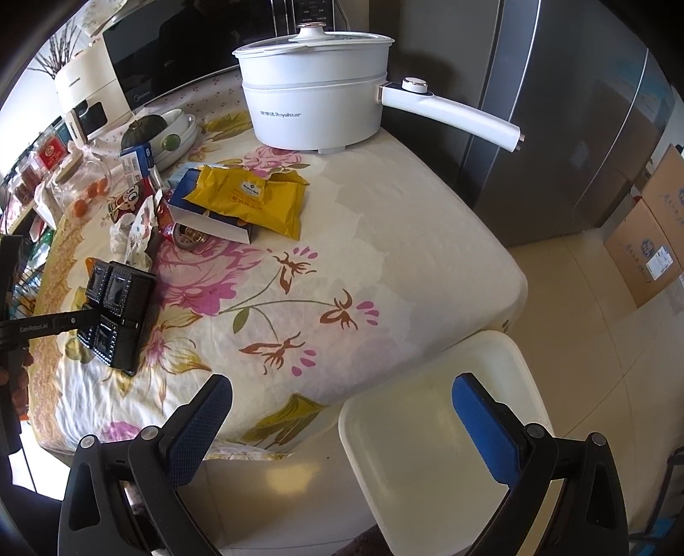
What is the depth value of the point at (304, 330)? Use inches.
8.8 in
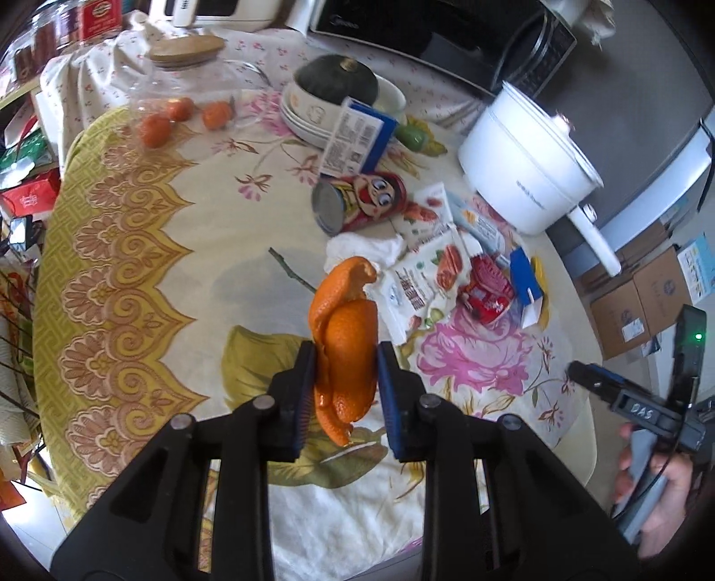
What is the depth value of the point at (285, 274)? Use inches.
9.0 in
